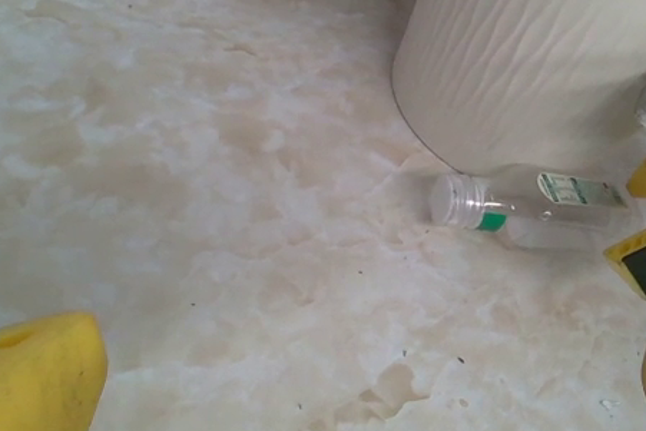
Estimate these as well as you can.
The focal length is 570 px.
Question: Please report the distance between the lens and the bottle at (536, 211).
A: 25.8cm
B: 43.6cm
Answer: B

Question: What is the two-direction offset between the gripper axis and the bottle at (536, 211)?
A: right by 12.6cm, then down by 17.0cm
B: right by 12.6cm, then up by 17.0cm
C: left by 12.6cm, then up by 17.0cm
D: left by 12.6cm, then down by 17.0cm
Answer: A

